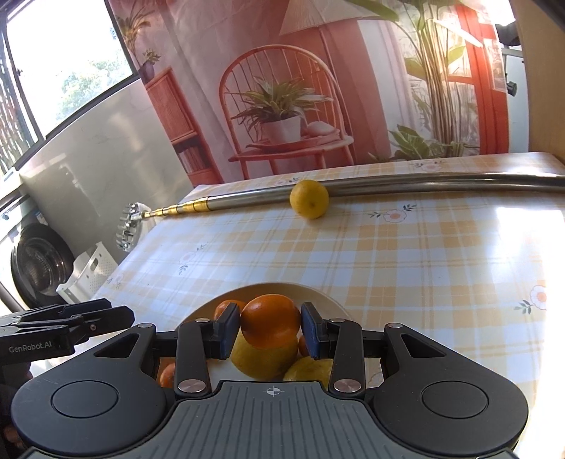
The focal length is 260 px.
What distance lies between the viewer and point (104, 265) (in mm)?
1107

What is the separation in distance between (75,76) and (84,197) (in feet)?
2.862

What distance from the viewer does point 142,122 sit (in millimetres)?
1103

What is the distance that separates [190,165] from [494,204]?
3.478 feet

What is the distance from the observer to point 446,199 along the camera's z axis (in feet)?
1.002

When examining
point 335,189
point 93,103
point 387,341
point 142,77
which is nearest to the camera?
point 387,341

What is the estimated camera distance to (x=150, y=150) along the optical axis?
3.912ft

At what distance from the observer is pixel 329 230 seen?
0.347 m

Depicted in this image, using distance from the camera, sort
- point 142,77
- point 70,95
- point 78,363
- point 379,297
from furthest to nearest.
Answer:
point 70,95 > point 142,77 > point 379,297 > point 78,363

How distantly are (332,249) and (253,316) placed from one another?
0.682 feet

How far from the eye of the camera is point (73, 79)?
107.6 cm

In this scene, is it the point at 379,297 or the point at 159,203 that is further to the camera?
the point at 159,203

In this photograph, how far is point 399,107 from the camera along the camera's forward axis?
1.939 ft

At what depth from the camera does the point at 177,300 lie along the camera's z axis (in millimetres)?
339

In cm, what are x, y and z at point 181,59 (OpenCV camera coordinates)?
(-31.4, -66.1, 71.7)

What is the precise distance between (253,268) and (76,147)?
1.332 meters

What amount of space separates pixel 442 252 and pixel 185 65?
94.3 centimetres

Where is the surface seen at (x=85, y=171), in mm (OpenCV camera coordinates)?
(-986, -401, 1110)

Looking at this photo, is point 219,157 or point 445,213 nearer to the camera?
point 445,213

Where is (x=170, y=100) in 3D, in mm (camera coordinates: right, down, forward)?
(-389, -568, 855)

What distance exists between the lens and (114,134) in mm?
1085

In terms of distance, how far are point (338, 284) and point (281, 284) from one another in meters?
0.063
